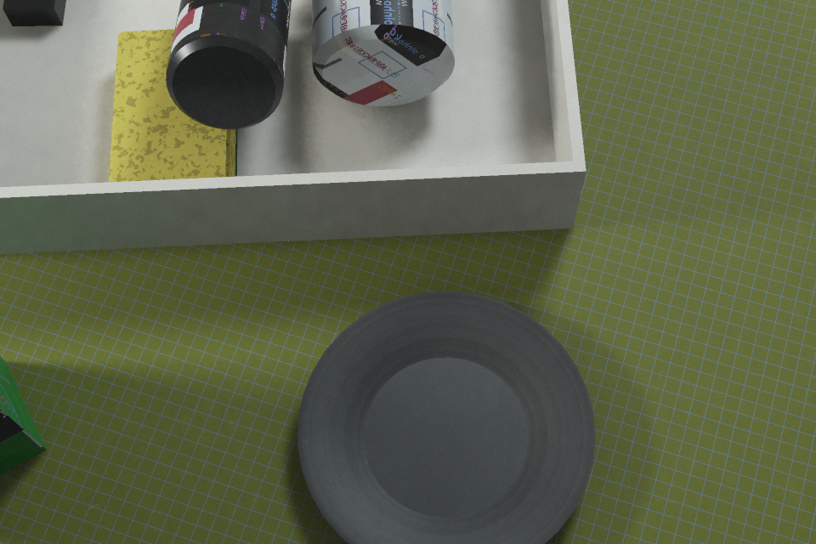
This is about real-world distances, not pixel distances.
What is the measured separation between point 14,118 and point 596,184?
38.0 centimetres

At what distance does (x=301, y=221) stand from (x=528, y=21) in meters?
0.216

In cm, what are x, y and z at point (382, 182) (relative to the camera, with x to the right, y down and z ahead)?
(-1.4, -5.1, 69.1)

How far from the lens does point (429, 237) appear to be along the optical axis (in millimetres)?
757

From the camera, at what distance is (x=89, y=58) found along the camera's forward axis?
81.3 centimetres

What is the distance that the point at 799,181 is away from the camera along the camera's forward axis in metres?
0.766

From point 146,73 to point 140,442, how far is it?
0.765 ft

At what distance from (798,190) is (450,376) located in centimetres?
25.2

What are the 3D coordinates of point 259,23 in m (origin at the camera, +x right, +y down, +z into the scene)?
(-0.084, -0.140, 0.687)

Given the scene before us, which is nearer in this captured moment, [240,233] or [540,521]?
[540,521]

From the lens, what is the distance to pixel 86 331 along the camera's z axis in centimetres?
73.8

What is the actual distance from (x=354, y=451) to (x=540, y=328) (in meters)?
0.130

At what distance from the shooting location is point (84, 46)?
81.6 centimetres

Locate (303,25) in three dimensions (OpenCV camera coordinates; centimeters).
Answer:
(-7.1, -16.6, 81.9)

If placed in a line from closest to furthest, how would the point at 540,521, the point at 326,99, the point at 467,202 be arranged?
the point at 540,521 → the point at 467,202 → the point at 326,99

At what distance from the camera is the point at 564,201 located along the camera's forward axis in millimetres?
722

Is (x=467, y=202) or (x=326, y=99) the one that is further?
(x=326, y=99)

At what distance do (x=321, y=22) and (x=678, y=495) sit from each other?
1.144 ft

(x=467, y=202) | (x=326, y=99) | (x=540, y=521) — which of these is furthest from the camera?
(x=326, y=99)

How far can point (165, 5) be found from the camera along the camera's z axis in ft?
2.716

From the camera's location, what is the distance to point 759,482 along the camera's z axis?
0.691 m

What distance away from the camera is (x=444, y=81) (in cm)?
76.4
